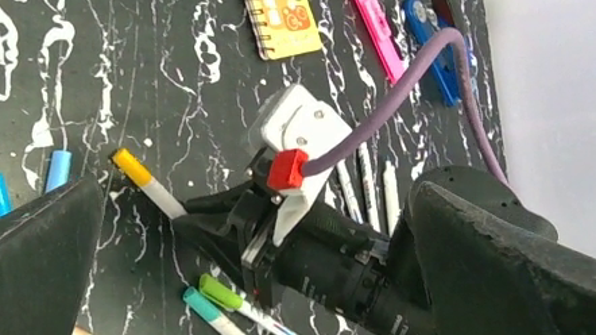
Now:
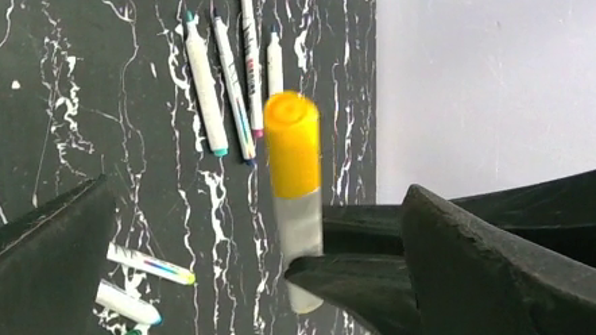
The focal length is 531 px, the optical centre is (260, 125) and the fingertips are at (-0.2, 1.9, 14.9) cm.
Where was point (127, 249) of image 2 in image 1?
[260, 311]
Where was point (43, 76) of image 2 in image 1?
[208, 179]
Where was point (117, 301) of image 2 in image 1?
out of view
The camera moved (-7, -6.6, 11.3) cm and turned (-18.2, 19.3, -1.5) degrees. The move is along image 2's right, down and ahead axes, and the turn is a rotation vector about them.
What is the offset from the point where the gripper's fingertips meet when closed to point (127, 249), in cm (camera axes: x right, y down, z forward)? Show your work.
Same point in image 1: (260, 311)
Lens distortion: small
Corrected for the turn = (260, 311) rotated by (18.2, -19.3, 1.5) degrees = (75, 137)
Shift in y = 137 - 249 = -112 px
Pixels from centre = 137 - 125 = 12 px
Depth = (focal length * move down - pixels from centre * move ahead) / shift = (531 * (-6.6) - 12 * 11.3) / (-112) = (-3504.6 - 135.6) / (-112) = -3640.2 / (-112) = 32.5 cm
Right of the camera = (x - centre x) * depth / focal length = (127 - 260) * 32.5 / 531 = -8.1 cm
Down from the camera = (y - centre y) * depth / focal length = (249 - 125) * 32.5 / 531 = 7.6 cm
From the fingertips = (right, down, depth) - fingertips = (-8.1, 7.6, 32.5) - (-0.2, 1.9, 14.9) = (-7.9, 5.7, 17.6) cm
Is that point where the fingertips would close? no
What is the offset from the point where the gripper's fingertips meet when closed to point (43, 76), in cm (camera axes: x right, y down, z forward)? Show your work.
Same point in image 1: (208, 179)
Lens distortion: small
Corrected for the turn = (208, 179) rotated by (18.2, -19.3, 1.5) degrees = (10, -1)
Shift in y = -1 - 76 = -77 px
Pixels from centre = -1 - 125 = -126 px
Depth = (focal length * move down - pixels from centre * move ahead) / shift = (531 * (-6.6) - (-126) * 11.3) / (-77) = (-3504.6 - (-1423.8)) / (-77) = -2080.8 / (-77) = 27.0 cm
Right of the camera = (x - centre x) * depth / focal length = (43 - 260) * 27.0 / 531 = -11.0 cm
Down from the camera = (y - centre y) * depth / focal length = (76 - 125) * 27.0 / 531 = -2.5 cm
From the fingertips = (right, down, depth) - fingertips = (-11.0, -2.5, 27.0) - (-0.2, 1.9, 14.9) = (-10.8, -4.4, 12.1) cm
Is that point where the fingertips would close? no
